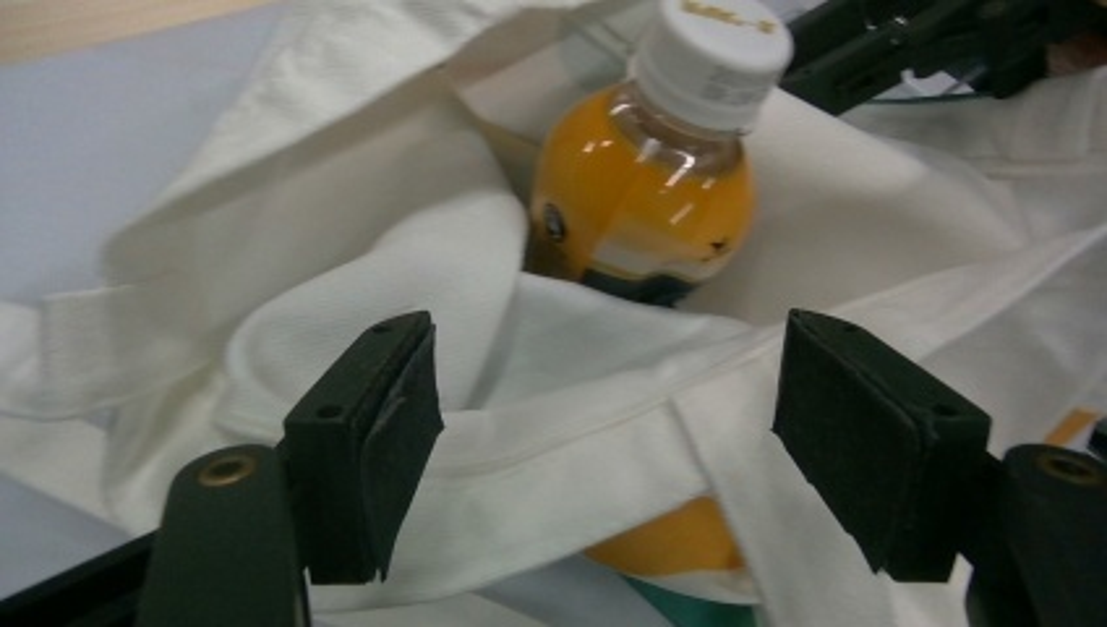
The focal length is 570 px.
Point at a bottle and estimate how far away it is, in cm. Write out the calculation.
Position in the image: (643, 181)
Edge pixels: (562, 119), (748, 163)
Apparent span = √((748 − 562)² + (163 − 119)²) = 191 px
Real span ≈ 4.8 cm
Distance from the camera = focal length × real span / apparent span = 570 × 4.8 / 191 = 14.3 cm
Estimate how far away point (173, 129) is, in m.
0.274
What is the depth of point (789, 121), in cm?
19.6
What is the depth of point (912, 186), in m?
0.198
